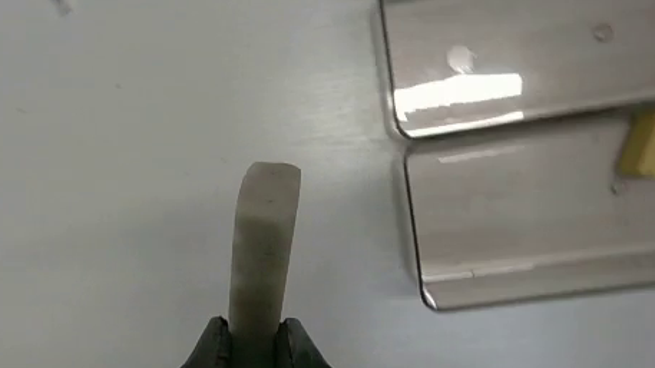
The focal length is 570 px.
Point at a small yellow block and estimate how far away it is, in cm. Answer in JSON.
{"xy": [651, 141], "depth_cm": 26.7}
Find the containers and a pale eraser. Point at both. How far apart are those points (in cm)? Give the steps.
Containers: pixel (513, 231), depth ~ 30.4 cm
Pale eraser: pixel (265, 252), depth ~ 11.5 cm
Difference in the image plane ~ 13.4 cm
Depth difference = 30.4 - 11.5 = 18.9 cm
Distance = sqrt(difference in the image plane**2 + depth difference**2) = sqrt(13.4**2 + 18.9**2) = 23.2 cm
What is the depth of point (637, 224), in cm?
29.4
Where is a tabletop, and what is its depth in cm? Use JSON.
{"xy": [12, 252], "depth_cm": 35.4}
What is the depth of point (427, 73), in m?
0.299
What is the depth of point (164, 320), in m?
0.345
